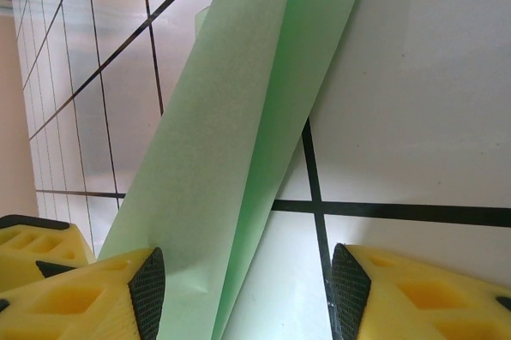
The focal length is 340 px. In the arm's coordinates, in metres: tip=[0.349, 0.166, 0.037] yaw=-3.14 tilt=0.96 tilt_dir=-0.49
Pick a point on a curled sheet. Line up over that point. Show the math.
Curled sheet: pixel (199, 200)
Spot straight below the gripper: (313, 241)
Error right in the picture ~ -0.012 m
Error up in the picture ~ 0.016 m
Picture right, in the arm's axes = (cos(yaw), sin(yaw)) = (cos(-3.14), sin(-3.14)) = (-1.000, -0.002)
Picture up, in the arm's axes = (-sin(yaw), cos(yaw)) = (0.002, -1.000)
Move = error right * picture right + error up * picture up = -0.012 * (-1.000, -0.002) + 0.016 * (0.002, -1.000) = (0.012, -0.016) m
New position = tip + move = (0.349, 0.166) + (0.012, -0.016) = (0.361, 0.150) m
Distance to move = sqrt(0.012**2 + (-0.016)**2) = 0.02000 m
Already lined up (within 0.02 m)? 0.02000 >= 0.02, so no
